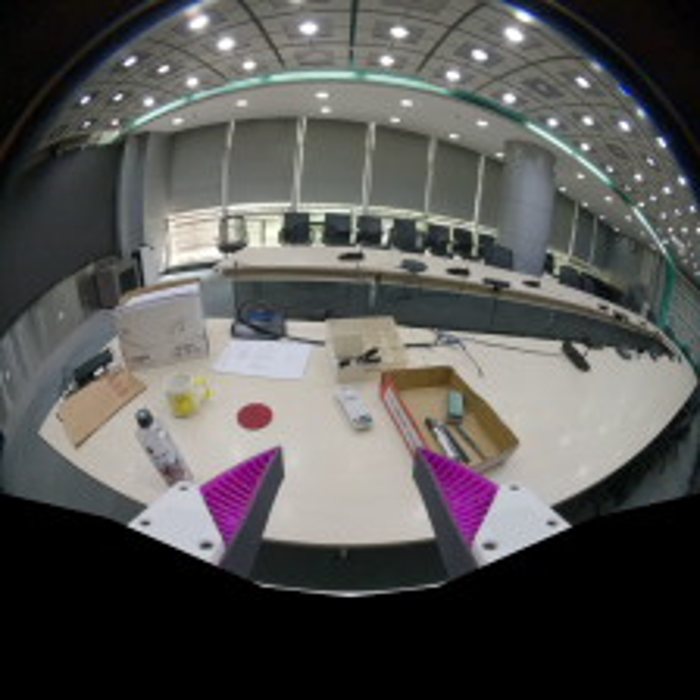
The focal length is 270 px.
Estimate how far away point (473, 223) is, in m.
5.357
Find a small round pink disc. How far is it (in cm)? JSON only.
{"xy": [254, 417], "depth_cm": 62.4}
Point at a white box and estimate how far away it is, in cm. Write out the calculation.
Location: (345, 339)
Opposite edges: (330, 352), (398, 341)
Span in the image = √((398 − 330)² + (352 − 341)²) = 69 px
True span ≈ 21.7 cm
Depth = focal length × true span / span in the image = 270 × 21.7 / 69 = 84.9 cm
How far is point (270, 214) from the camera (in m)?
4.534
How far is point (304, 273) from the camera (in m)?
1.971
